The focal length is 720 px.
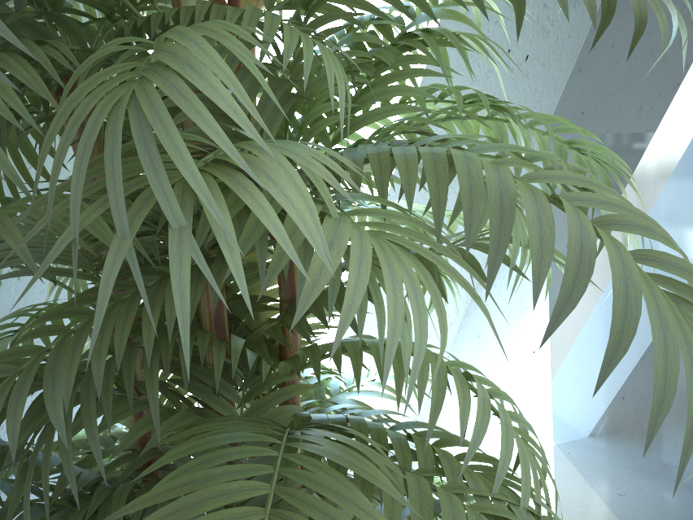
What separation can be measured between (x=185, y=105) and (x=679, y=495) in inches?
67.6

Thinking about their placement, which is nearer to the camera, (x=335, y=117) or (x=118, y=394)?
(x=118, y=394)

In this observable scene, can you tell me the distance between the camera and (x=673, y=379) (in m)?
0.37

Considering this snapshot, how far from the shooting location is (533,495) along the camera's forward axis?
0.58 meters

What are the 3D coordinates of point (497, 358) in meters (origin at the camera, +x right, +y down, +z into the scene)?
(0.48, 0.31, 2.28)

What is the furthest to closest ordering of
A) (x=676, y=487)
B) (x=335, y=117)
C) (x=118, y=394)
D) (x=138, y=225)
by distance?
(x=335, y=117)
(x=118, y=394)
(x=676, y=487)
(x=138, y=225)

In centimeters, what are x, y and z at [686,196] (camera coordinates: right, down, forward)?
(75, -14, 160)

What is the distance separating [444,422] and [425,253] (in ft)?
7.41

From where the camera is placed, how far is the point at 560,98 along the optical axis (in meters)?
1.92

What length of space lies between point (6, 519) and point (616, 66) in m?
1.63

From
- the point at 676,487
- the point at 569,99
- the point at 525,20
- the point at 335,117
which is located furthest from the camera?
the point at 569,99

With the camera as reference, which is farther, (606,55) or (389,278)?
(606,55)

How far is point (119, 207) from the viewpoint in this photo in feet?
1.04

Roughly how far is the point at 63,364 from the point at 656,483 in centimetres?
160

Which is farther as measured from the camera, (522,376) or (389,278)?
(522,376)

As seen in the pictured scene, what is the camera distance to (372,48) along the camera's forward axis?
0.79m

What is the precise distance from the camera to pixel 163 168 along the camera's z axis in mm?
322

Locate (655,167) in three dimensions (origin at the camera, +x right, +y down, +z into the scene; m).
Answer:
(0.72, -0.21, 1.66)

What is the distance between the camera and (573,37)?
1818 mm

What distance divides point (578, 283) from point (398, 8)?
45cm

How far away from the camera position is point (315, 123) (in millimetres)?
748

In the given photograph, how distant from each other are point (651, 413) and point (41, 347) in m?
0.46

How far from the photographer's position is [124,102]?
338 mm
